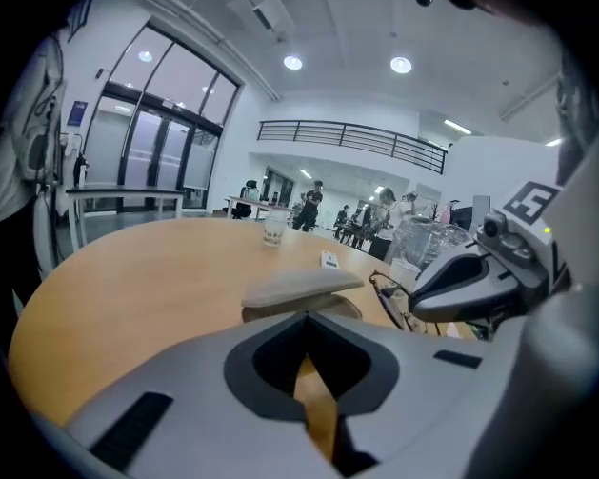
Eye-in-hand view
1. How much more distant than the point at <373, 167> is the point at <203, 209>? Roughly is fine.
about 0.7 m
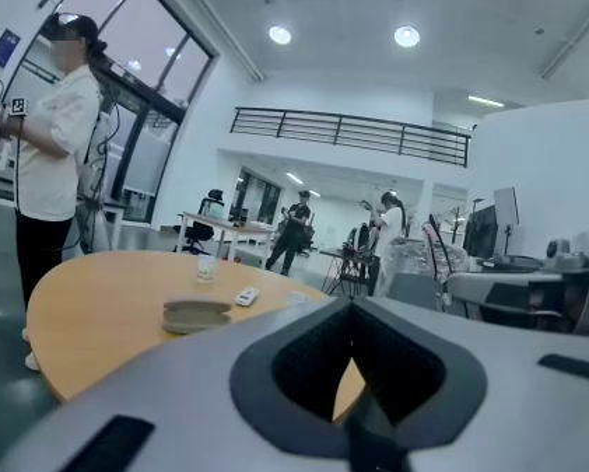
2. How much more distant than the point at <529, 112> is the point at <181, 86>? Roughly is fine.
about 2.6 m
